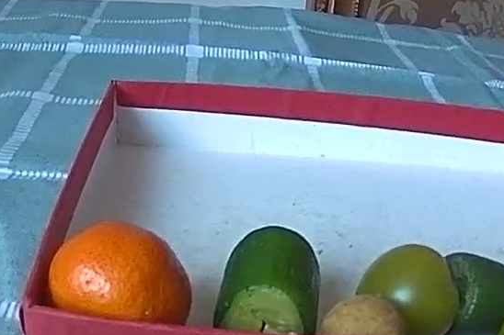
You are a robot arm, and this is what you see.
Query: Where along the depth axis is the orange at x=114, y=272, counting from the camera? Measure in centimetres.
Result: 18.9 centimetres
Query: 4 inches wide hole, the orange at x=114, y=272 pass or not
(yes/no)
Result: yes
